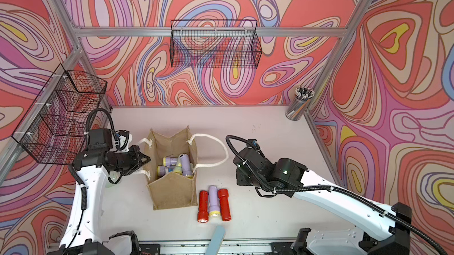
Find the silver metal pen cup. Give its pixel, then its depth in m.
(295, 111), 1.115 m
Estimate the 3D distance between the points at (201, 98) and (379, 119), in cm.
81.5
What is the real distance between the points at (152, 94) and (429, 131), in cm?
112.7
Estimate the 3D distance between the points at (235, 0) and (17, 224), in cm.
109.9
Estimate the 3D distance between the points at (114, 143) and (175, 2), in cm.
60.7
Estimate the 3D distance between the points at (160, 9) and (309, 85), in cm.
86.9
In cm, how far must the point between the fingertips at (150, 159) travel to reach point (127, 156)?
11.4
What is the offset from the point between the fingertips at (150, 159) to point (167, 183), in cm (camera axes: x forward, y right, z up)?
-5.9, 6.8, -7.3
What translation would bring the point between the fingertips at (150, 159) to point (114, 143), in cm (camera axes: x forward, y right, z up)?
-7.1, -10.4, 6.5
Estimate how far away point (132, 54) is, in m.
1.010
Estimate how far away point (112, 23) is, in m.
0.896
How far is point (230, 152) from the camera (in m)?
0.545
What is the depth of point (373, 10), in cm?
79.9
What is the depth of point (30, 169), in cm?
70.1
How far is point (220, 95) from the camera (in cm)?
121.8
